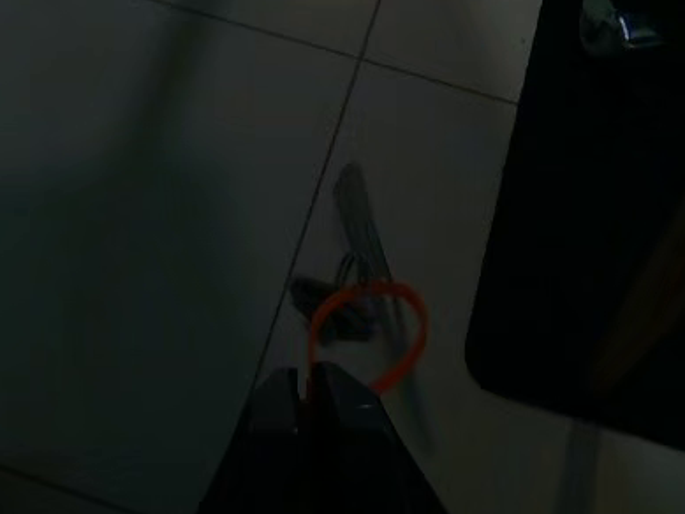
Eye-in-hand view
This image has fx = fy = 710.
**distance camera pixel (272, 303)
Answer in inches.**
29.7

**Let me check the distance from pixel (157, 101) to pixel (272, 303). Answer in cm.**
28.5

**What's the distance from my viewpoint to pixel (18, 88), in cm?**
81.6

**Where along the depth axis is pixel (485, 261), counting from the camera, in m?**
0.802

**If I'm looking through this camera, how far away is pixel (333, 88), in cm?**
86.2

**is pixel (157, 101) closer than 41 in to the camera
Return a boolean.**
true

